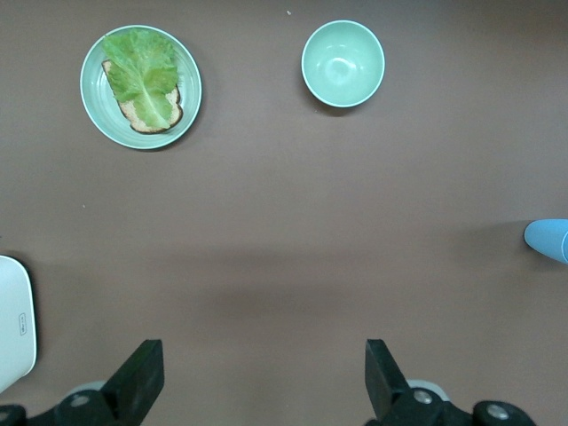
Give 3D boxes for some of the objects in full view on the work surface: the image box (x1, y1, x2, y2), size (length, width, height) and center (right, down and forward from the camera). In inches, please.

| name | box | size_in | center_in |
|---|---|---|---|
| mint green plate | [80, 25, 201, 149] | [7.8, 7.8, 0.8] | [-9.5, -8.3, 23.2] |
| mint green bowl | [302, 20, 385, 107] | [5.2, 5.0, 1.8] | [3.8, -9.7, 22.9] |

